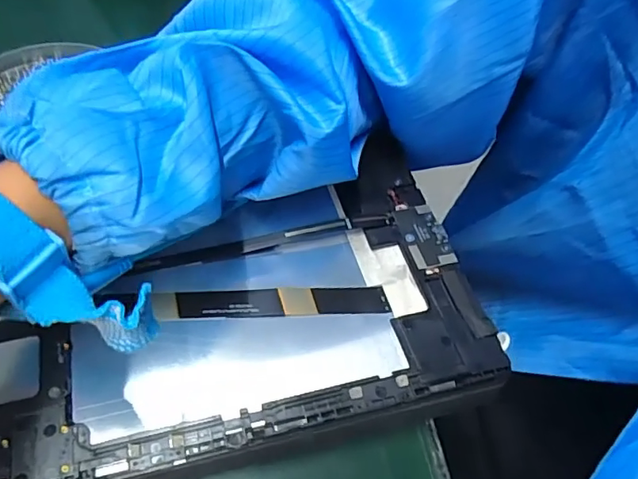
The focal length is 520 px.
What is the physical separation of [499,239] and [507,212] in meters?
0.017

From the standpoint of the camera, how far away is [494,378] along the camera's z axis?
0.228 meters

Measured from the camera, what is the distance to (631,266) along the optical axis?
237 millimetres

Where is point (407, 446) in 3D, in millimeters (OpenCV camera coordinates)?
(38, 91, 232)

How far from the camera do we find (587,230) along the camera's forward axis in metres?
0.251

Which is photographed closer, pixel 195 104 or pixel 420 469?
pixel 195 104

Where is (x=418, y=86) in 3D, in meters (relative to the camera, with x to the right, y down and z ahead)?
(0.044, -0.068, 0.239)

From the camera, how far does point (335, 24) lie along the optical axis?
24.8cm

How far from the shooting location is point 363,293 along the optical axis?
9.75 inches

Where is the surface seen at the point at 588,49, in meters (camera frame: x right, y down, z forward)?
(0.122, -0.086, 0.248)

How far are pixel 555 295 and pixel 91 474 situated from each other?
250 millimetres

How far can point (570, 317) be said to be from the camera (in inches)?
11.61

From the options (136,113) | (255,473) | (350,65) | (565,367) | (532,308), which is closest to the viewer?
(136,113)

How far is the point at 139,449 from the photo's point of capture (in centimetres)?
19.5

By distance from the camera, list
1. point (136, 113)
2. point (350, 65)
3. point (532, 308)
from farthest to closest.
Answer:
point (532, 308), point (350, 65), point (136, 113)

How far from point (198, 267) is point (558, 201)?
0.181 meters

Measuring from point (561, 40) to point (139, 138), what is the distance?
0.199m

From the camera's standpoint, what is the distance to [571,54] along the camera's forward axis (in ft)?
0.832

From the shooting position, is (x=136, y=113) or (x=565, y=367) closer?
(x=136, y=113)

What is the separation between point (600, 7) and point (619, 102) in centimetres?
4.8

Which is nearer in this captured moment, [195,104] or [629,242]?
[195,104]

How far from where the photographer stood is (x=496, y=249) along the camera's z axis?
32.6 cm
